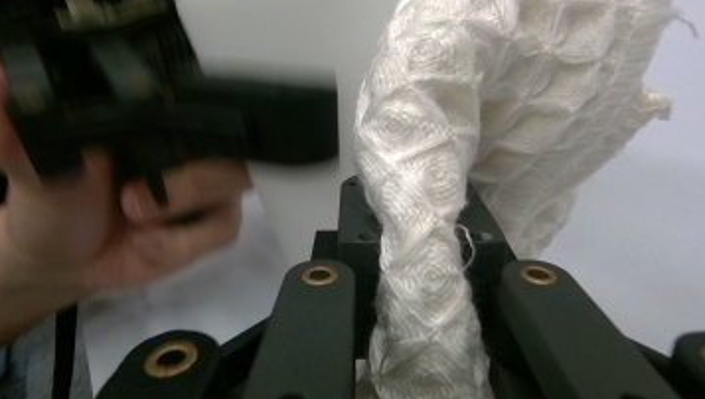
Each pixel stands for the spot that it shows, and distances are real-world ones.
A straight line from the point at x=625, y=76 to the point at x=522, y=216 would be 43mm long.
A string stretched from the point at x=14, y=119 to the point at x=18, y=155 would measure 39mm.
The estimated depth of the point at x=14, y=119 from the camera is 98mm.
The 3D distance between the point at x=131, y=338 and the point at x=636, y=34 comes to 272mm.
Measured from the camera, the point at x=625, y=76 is 87mm away.
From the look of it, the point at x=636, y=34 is 84mm from the camera.
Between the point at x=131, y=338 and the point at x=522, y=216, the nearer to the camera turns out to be the point at x=522, y=216.
